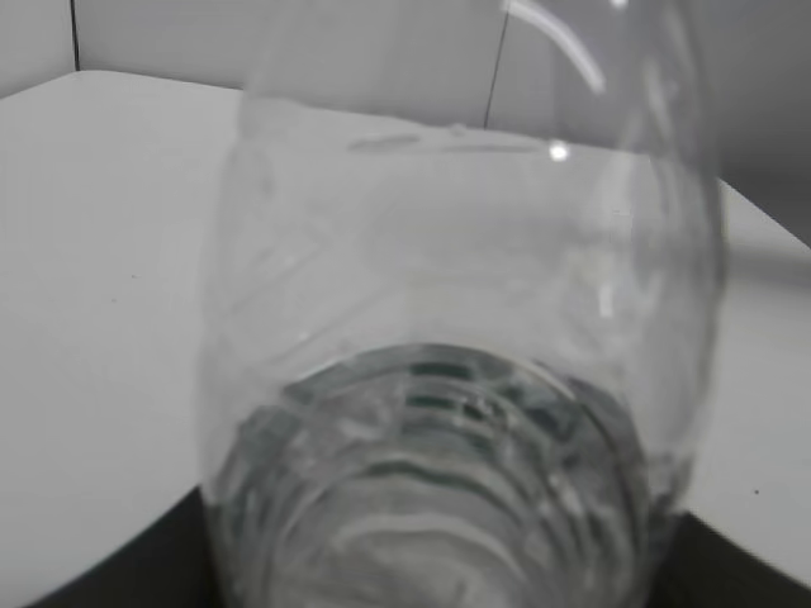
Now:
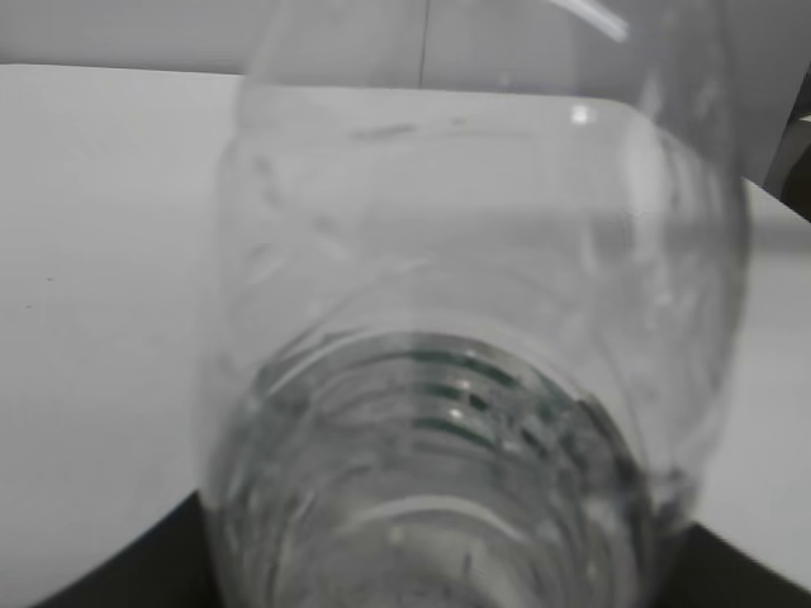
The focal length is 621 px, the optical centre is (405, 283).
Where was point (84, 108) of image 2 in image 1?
[171, 126]
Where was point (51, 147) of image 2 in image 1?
[140, 160]
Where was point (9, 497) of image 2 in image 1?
[87, 484]
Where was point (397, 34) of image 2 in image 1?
[469, 84]
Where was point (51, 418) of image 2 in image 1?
[129, 414]
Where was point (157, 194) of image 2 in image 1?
[235, 213]
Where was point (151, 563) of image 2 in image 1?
on the gripper
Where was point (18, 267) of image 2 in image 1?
[105, 268]
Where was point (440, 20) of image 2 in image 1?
[512, 74]
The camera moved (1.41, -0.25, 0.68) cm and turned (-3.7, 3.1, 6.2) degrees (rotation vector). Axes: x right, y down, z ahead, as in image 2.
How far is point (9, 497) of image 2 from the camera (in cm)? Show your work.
In image 1: (87, 484)
Lens distortion: small
Corrected for the turn = (87, 484) rotated by (3.7, -3.1, -6.2) degrees = (72, 481)
Parallax in x = 72 - 9 = 63 px
Pixels from centre = 72 - 405 = -333 px
Depth = (focal length * move right - pixels from centre * move ahead) / parallax = (621 * 1.41 - (-333) * 0.68) / 63 = (875.61 - (-226.44)) / 63 = 1102.05 / 63 = 17.5 cm
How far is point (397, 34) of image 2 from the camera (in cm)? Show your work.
In image 1: (469, 84)
Lens distortion: small
Corrected for the turn = (469, 84) rotated by (3.7, -3.1, -6.2) degrees = (412, 35)
Parallax in x = 412 - 397 = 15 px
Pixels from centre = 412 - 405 = 7 px
Depth = (focal length * move right - pixels from centre * move ahead) / parallax = (621 * 1.41 - 7 * 0.68) / 15 = (875.61 - 4.76) / 15 = 870.85 / 15 = 58.1 cm
